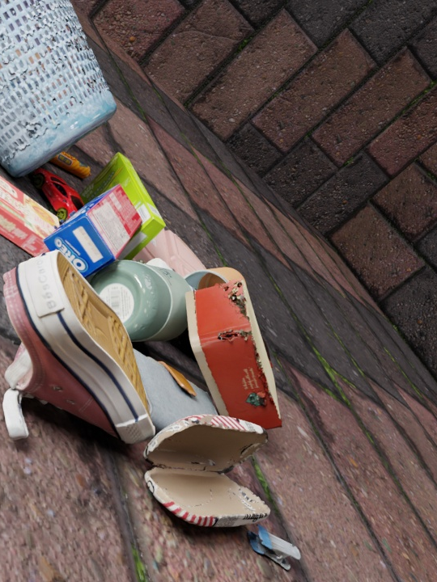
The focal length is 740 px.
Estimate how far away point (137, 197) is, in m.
0.955
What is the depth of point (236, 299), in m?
0.866
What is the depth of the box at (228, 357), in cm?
78.9
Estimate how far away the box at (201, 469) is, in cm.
63.6
